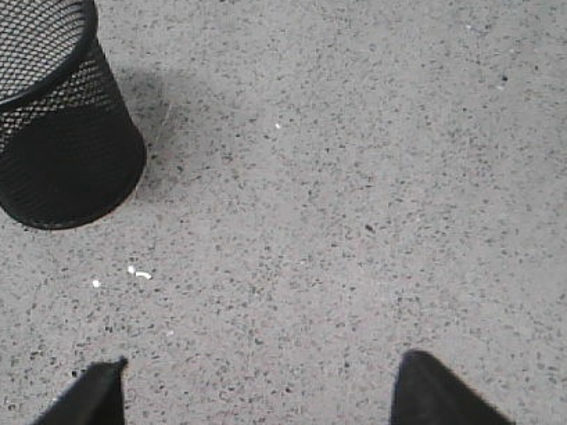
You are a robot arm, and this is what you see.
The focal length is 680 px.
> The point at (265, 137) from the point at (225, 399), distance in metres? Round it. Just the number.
0.14
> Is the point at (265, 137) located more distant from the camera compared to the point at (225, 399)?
Yes
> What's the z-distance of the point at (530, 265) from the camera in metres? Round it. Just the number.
0.31
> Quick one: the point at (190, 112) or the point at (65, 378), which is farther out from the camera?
point at (190, 112)
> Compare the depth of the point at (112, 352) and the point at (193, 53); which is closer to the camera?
point at (112, 352)
